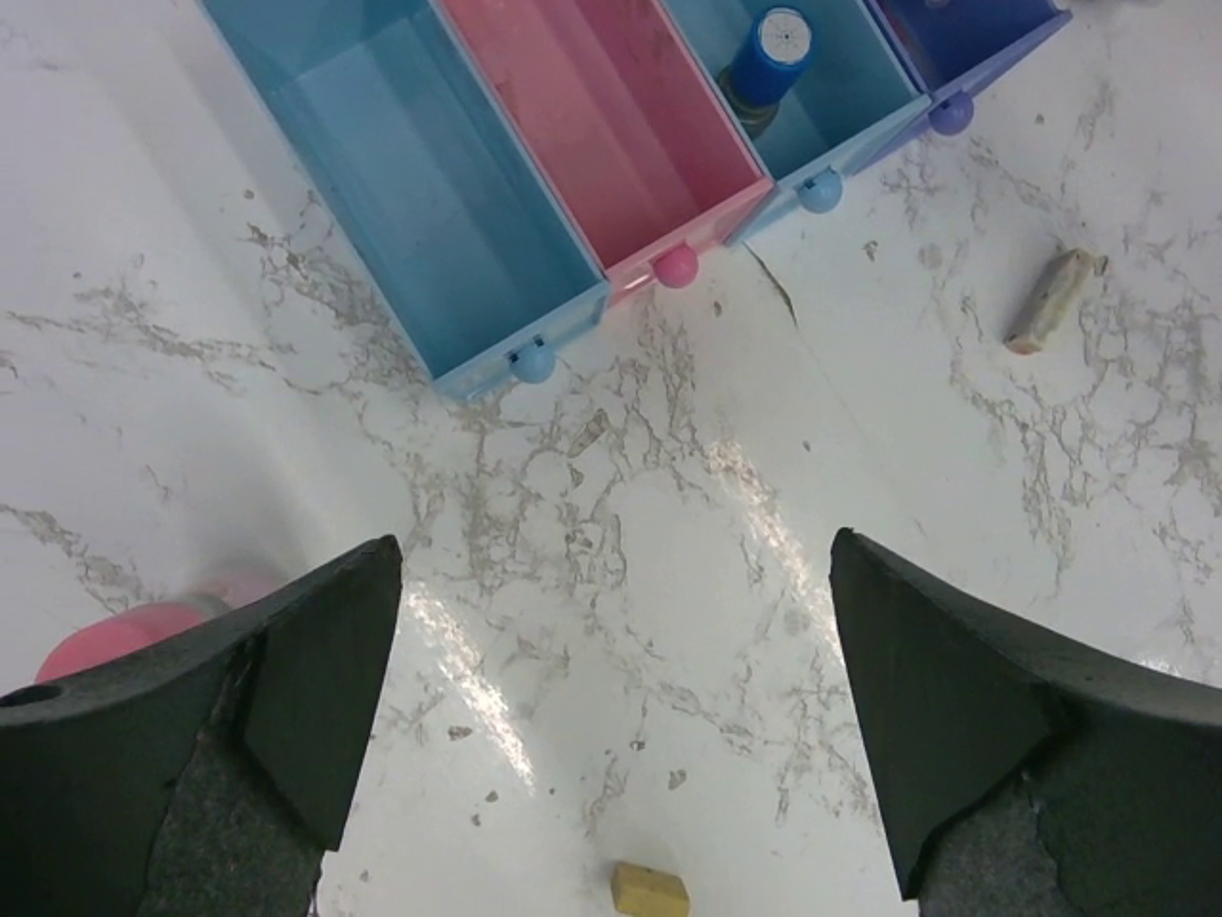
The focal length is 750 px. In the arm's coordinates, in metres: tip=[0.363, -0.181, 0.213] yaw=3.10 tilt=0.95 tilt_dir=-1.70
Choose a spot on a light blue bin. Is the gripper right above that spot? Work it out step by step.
Light blue bin: at (468, 247)
Going straight down, the gripper lands at: (571, 530)
Offset right in the picture ≈ -0.047 m
Offset up in the picture ≈ 0.128 m
Picture right, in the arm's axes = (cos(yaw), sin(yaw)) = (cos(3.10), sin(3.10)) = (-0.999, 0.042)
Picture up, in the arm's axes = (-sin(yaw), cos(yaw)) = (-0.042, -0.999)
Move = offset right × picture right + offset up × picture up = -0.047 × (-0.999, 0.042) + 0.128 × (-0.042, -0.999) = (0.042, -0.130) m
Target = tip + move = (0.363, -0.181) + (0.042, -0.130) = (0.405, -0.311) m
Length of the move = √(0.042² + (-0.130)²) = 0.137 m
Lined up (within 0.02 m)? 0.137 ≥ 0.02, so no
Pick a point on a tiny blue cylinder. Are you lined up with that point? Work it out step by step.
Tiny blue cylinder: at (774, 56)
Going straight down, the gripper lands at: (571, 530)
Offset right in the picture ≈ 0.076 m
Offset up in the picture ≈ 0.187 m
Picture right, in the arm's axes = (cos(yaw), sin(yaw)) = (cos(3.10), sin(3.10)) = (-0.999, 0.042)
Picture up, in the arm's axes = (-sin(yaw), cos(yaw)) = (-0.042, -0.999)
Move = offset right × picture right + offset up × picture up = 0.076 × (-0.999, 0.042) + 0.187 × (-0.042, -0.999) = (-0.084, -0.184) m
Target = tip + move = (0.363, -0.181) + (-0.084, -0.184) = (0.279, -0.365) m
Length of the move = √((-0.084)² + (-0.184)²) = 0.202 m
Lined up (within 0.02 m)? 0.202 ≥ 0.02, so no
